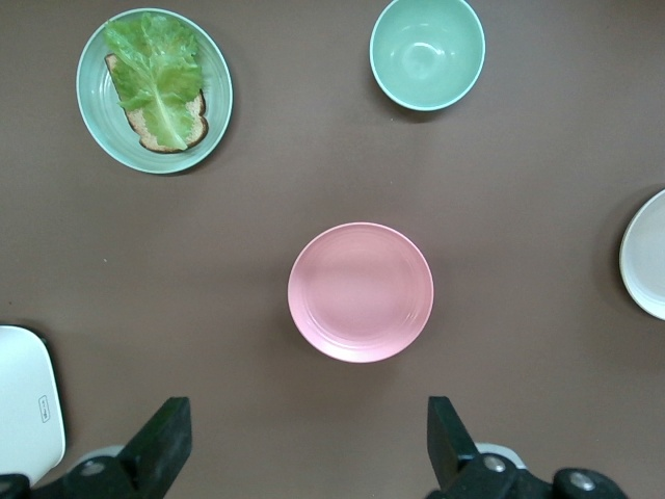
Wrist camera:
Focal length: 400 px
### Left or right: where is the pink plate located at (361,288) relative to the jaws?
right

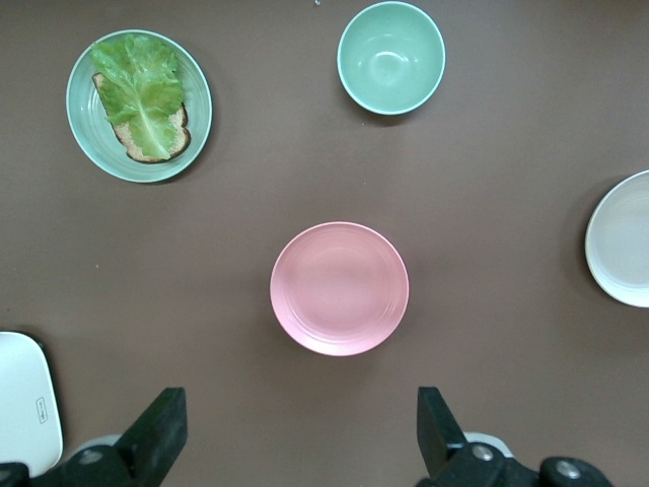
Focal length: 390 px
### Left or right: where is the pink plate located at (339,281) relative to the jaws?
right

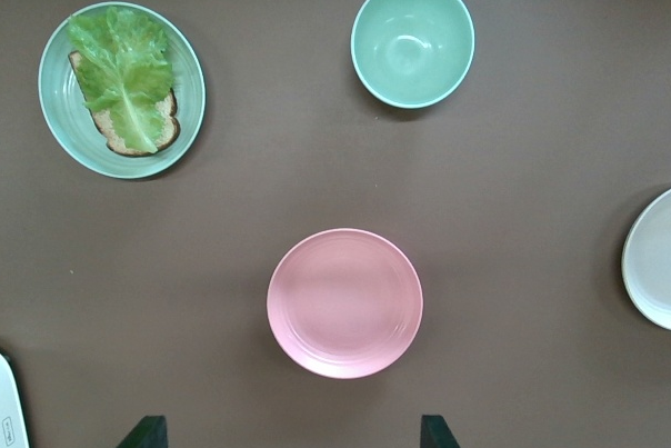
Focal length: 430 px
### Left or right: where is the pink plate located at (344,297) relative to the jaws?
right

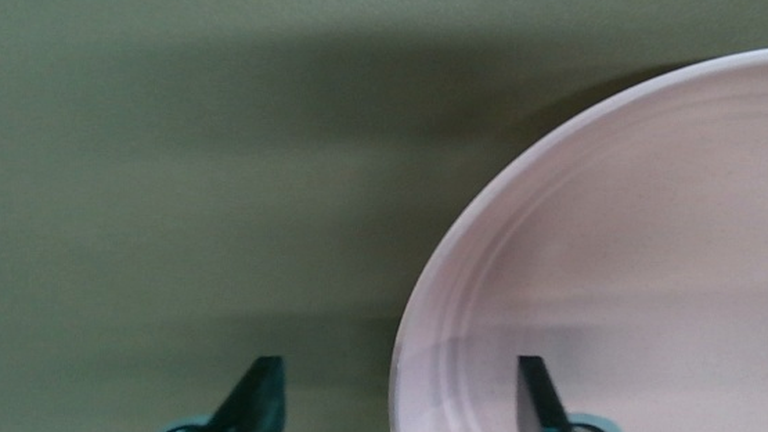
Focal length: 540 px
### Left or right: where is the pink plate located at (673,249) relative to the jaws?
right

